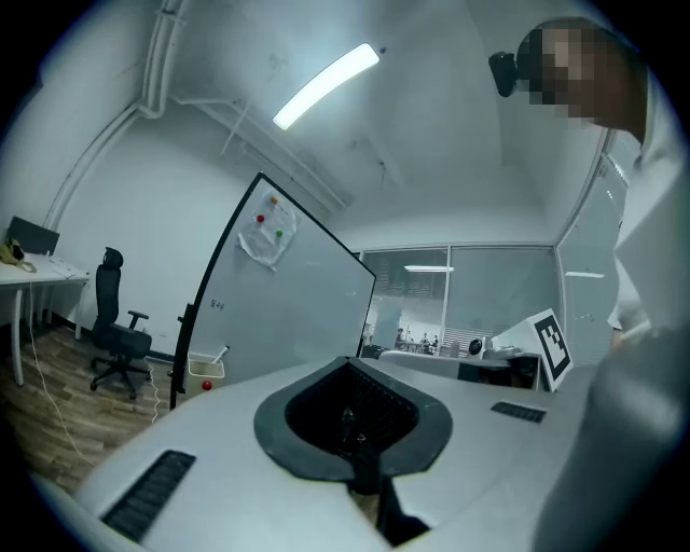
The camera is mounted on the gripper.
1. How much distance separates the camera from the spot at (491, 320)?
It's about 1.30m away.
2. If I'm looking through this camera, how far away is the spot at (441, 259)?
Approximately 1.81m.
3. Tell me how far into the scene the spot at (268, 284) sits, measured from the camera.
Somewhere near 0.66m.
4. How far off is the spot at (355, 238) from whoever took this picture?
Estimated at 2.73m.
5. Say the depth of the spot at (355, 152).
2.17m or so.
6. What's the distance from my viewpoint to the spot at (298, 183)?
It's about 2.73m away.
7. Based on this photo, what's the distance between the spot at (441, 259) and the spot at (355, 238)?
About 1.43m.
